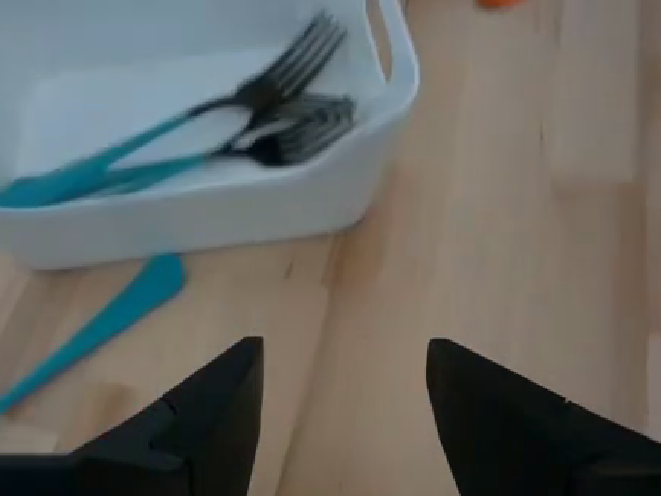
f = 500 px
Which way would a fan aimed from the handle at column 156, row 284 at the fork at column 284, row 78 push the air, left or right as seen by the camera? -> right
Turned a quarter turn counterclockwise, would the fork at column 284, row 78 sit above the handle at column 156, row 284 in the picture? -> yes
